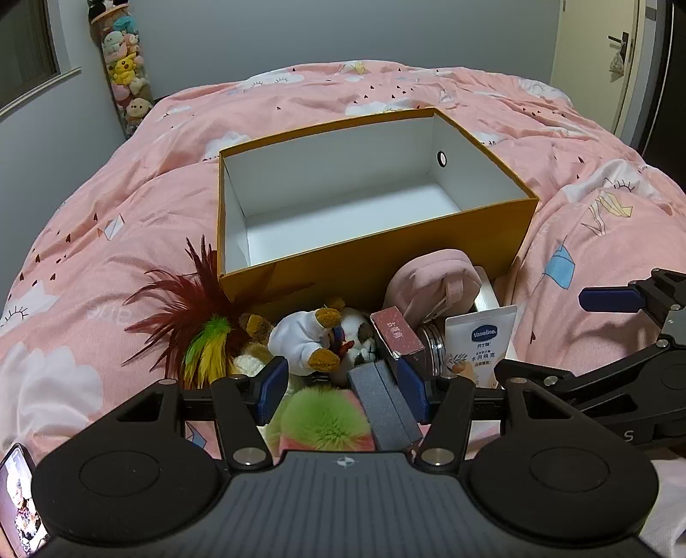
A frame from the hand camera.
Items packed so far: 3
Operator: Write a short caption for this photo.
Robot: A black gripper faces a pile of plush toys and small items beside an empty box on a pink bed.
Operator: Is the plush toy at (309, 338) more than 20 inches from where the picture was taken? (yes/no)
Robot: No
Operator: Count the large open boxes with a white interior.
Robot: There is one large open box with a white interior.
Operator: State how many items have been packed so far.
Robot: 3 items
Operator: which one closer to camera, the pink pouch at (433, 283) or the green fuzzy ball at (322, 416)?
Robot: The green fuzzy ball
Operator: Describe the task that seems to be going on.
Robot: It looks like a pile of small items on a bed is being packed into an empty box.
